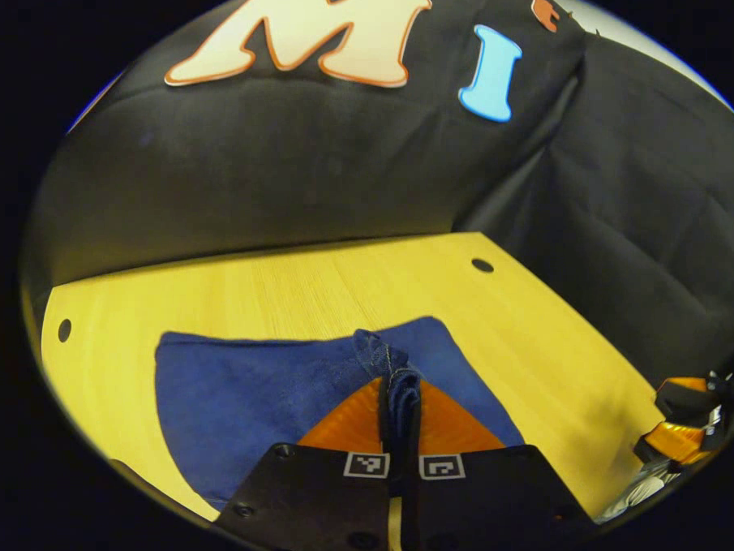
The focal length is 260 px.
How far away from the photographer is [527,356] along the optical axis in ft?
1.035

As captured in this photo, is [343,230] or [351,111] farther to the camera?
[343,230]

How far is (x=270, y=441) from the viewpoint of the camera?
0.163 m

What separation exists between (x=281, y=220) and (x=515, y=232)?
0.633m

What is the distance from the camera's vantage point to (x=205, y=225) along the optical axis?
33.0 centimetres

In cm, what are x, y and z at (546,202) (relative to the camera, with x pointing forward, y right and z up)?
(62.2, 53.4, 26.0)

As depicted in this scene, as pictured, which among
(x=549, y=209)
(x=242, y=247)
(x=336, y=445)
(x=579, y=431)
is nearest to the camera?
(x=336, y=445)

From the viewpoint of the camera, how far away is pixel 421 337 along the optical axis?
296 millimetres

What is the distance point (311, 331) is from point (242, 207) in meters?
0.223

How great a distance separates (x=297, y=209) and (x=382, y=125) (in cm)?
19.5

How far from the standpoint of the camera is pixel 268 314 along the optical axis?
12.42 inches

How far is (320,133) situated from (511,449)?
394mm

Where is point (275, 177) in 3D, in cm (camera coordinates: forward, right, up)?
(32.7, -13.4, 15.5)

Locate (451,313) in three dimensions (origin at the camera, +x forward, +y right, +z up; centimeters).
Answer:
(37.5, 12.7, -6.6)

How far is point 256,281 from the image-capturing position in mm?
364

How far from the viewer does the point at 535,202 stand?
0.620m

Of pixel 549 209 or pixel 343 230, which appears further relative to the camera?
pixel 549 209

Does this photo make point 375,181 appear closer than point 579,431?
No

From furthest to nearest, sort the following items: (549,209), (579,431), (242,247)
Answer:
(549,209) > (242,247) > (579,431)

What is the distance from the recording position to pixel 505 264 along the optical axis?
534 millimetres

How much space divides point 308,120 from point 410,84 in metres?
0.167

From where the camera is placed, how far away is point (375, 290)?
391 mm

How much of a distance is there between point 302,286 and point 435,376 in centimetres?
22.9
